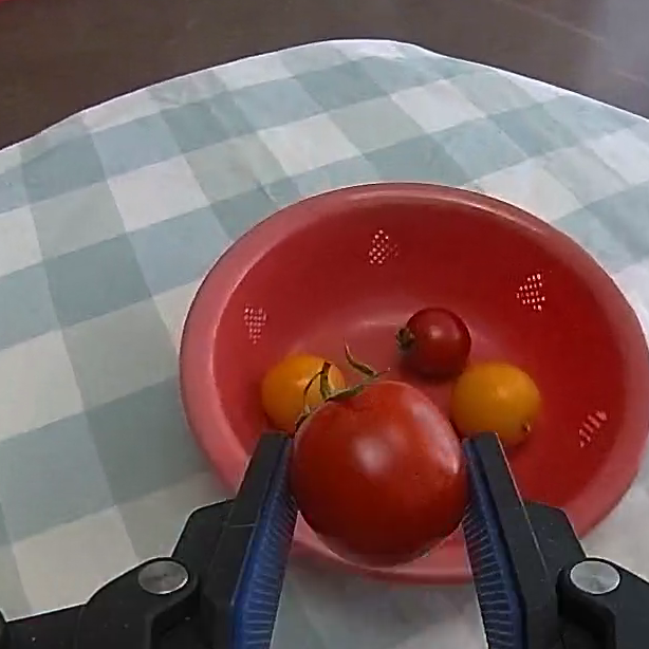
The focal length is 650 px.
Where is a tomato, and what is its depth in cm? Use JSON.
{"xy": [375, 461], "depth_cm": 10.5}
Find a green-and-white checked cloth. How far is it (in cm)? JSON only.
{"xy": [5, 451], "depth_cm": 26.7}
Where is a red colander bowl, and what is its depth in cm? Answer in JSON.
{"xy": [334, 271], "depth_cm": 32.2}
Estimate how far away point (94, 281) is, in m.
0.342
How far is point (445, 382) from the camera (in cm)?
31.6
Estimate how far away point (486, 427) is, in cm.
27.3
